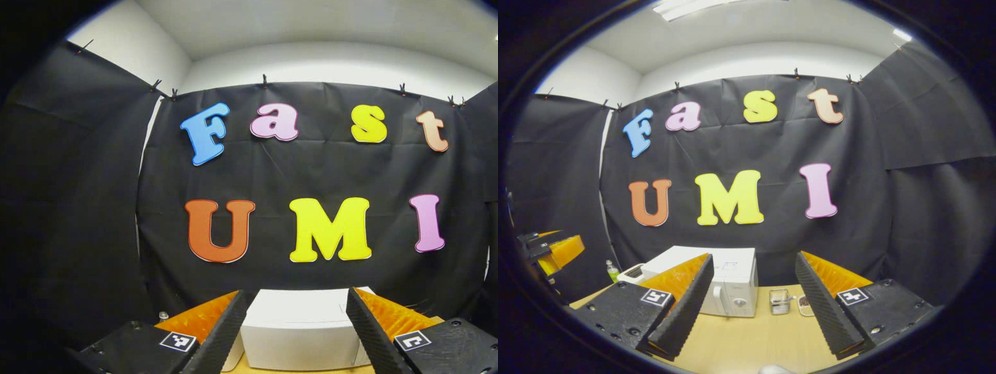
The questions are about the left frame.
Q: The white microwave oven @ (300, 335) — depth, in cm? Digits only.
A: 33.3
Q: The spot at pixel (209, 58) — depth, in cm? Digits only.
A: 135.5
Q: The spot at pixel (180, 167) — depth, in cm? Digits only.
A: 90.6
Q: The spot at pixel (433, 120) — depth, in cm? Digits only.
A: 72.8
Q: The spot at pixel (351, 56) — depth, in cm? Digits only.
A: 104.5
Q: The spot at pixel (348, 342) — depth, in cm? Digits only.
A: 29.9
